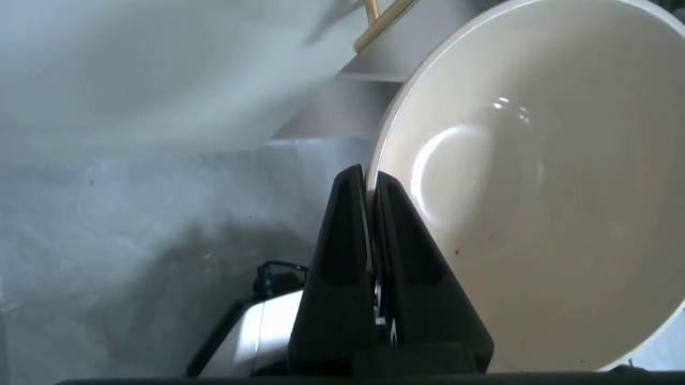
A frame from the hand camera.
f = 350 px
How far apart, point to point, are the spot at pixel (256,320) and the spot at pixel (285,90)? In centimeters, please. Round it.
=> 35 cm
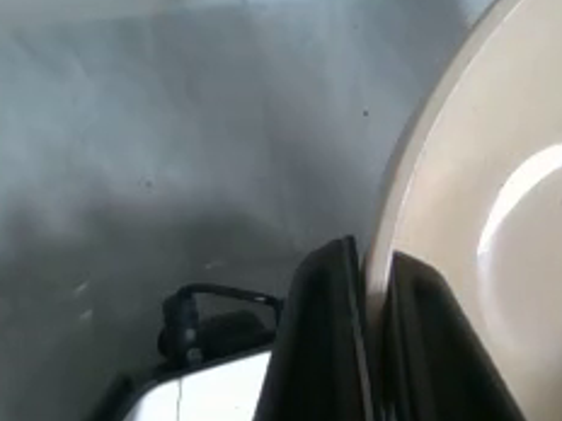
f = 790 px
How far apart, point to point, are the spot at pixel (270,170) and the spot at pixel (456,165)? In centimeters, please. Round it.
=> 65 cm
